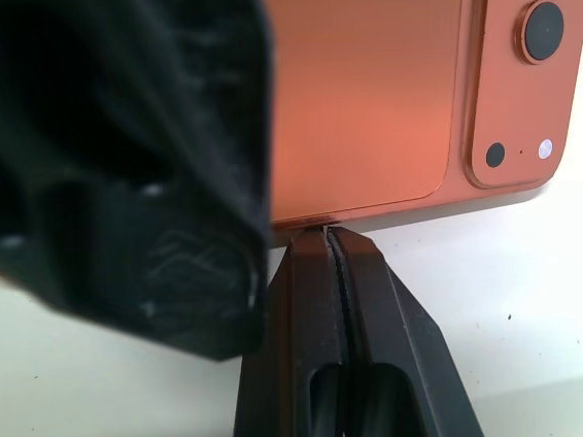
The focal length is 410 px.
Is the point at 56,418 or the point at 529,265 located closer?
the point at 56,418

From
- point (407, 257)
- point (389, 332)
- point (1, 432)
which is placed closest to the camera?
point (389, 332)

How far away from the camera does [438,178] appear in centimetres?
10.0

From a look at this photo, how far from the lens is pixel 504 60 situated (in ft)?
0.32

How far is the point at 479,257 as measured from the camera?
120 millimetres

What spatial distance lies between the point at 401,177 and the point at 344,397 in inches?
2.12

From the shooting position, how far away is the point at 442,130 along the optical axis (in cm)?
9.7

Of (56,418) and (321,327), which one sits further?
(56,418)

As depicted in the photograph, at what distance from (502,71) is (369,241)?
55 millimetres

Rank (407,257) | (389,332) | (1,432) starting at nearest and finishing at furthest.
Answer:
(389,332), (1,432), (407,257)

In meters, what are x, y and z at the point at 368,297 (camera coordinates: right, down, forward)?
(0.012, 0.013, 0.066)

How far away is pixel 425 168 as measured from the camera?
3.85 inches

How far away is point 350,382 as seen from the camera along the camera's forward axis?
0.197 feet

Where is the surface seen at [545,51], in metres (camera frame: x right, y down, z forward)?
(0.062, -0.041, 0.098)

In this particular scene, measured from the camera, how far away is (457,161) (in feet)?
0.33

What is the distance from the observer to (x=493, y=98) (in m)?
0.10

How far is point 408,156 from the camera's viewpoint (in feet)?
0.31

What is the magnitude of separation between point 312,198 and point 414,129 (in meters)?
0.03

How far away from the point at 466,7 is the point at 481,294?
0.08 meters

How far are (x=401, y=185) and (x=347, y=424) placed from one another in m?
0.06

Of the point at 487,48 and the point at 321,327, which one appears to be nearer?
the point at 321,327

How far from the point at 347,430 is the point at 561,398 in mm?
97

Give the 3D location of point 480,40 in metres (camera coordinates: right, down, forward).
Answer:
(0.044, -0.041, 0.094)
